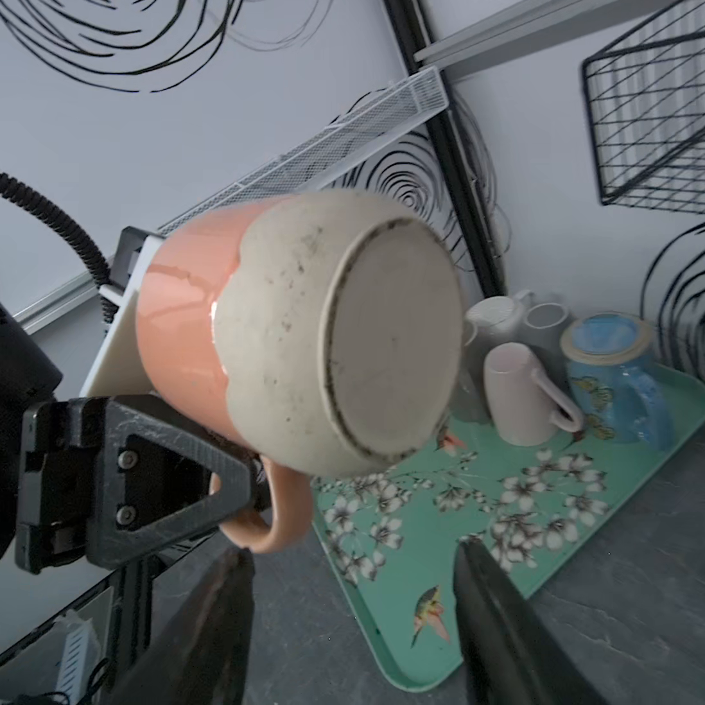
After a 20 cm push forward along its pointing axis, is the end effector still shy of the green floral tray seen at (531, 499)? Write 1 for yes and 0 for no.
1
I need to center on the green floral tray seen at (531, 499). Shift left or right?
From the hand's current position, the green floral tray seen at (531, 499) is to the right.
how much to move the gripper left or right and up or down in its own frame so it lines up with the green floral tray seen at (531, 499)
The sideways and vertical offset from the gripper's axis to the green floral tray seen at (531, 499) is 20.0 cm to the right and 29.3 cm down.
